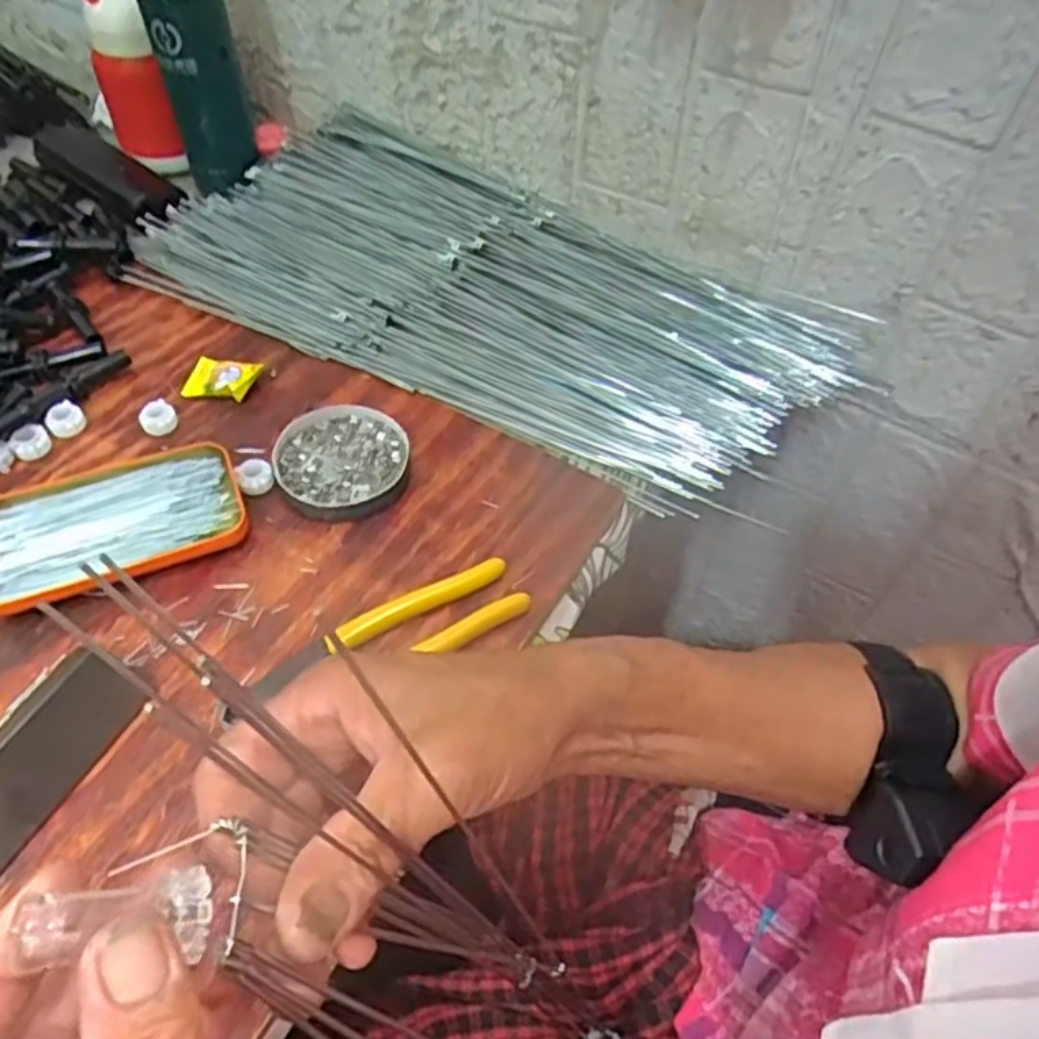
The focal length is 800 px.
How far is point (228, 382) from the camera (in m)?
0.528
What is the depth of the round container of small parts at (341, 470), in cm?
49.6
